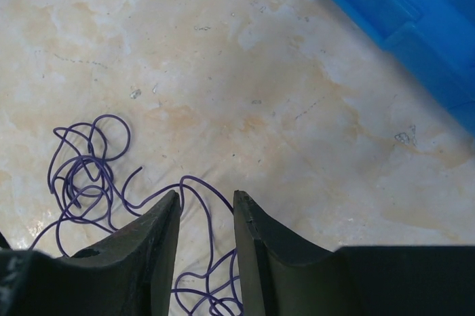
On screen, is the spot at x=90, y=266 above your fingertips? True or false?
False.

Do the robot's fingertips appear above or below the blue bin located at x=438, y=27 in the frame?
Below.

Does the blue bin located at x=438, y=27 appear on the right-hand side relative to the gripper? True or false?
True.

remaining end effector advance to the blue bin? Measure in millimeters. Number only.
31

